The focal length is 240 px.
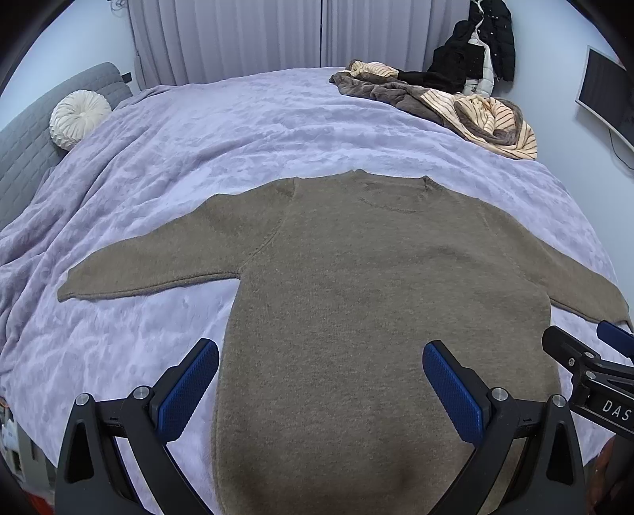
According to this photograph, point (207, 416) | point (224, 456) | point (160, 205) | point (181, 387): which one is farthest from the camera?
point (160, 205)

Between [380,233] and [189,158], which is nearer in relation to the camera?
[380,233]

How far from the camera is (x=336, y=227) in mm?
333

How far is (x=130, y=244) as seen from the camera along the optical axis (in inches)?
13.02

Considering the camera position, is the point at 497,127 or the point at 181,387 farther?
the point at 497,127

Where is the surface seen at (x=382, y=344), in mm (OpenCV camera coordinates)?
(64, 73, 231)

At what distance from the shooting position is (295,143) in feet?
1.54

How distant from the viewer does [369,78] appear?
730mm

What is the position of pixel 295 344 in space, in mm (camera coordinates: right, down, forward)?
(-24, 74, 239)

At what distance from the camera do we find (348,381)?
209mm

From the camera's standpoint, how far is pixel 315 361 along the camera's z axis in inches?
8.82

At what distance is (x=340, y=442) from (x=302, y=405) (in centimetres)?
4.9

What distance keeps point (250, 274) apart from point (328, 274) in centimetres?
9.4

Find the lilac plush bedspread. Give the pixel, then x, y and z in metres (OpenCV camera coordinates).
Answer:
[197, 131], at (-0.370, -0.426, 0.592)

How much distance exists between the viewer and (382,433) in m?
0.18

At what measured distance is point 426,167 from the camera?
40.7 centimetres

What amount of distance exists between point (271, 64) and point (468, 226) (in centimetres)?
174.7

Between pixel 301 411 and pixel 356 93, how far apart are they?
2.834ft
